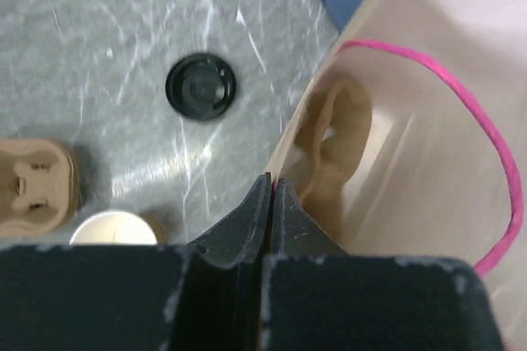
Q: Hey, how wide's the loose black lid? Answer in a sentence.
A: To grasp the loose black lid, the gripper must open about 8.8 centimetres.
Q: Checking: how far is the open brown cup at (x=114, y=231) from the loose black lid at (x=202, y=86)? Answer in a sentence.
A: From the open brown cup to the loose black lid it is 20.2 centimetres.
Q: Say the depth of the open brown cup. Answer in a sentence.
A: Looking through the camera, the open brown cup is about 39.5 centimetres away.
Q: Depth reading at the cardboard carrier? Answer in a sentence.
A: The distance from the camera to the cardboard carrier is 41.9 centimetres.
